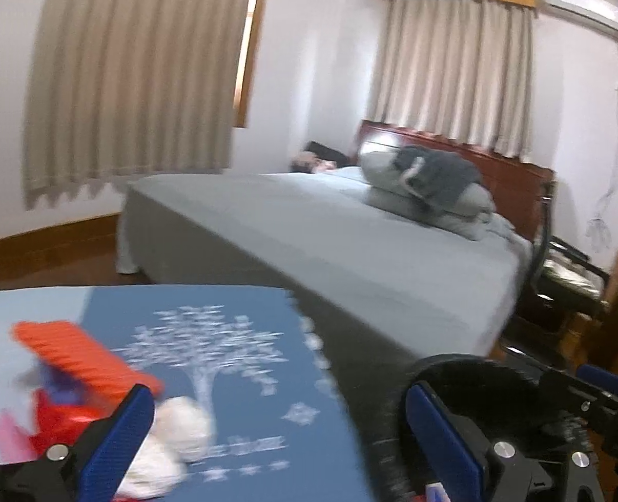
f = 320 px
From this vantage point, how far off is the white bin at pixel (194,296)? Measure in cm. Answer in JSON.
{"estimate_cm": null}
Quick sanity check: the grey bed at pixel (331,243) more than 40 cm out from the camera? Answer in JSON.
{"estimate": true}
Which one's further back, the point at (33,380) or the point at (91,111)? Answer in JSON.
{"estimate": "point at (91,111)"}
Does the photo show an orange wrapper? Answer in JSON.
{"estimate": true}
